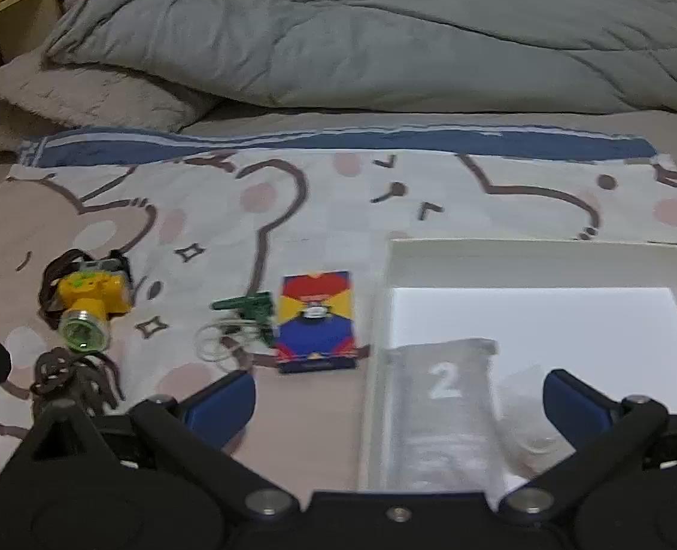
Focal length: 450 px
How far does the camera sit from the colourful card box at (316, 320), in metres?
0.346 m.
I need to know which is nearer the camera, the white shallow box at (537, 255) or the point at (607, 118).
The white shallow box at (537, 255).
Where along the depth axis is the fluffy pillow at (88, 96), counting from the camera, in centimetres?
57.4 cm.
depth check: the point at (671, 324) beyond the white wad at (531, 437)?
Yes.
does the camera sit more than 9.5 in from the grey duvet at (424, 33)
Yes.
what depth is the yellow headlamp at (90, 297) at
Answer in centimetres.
37.3 cm.
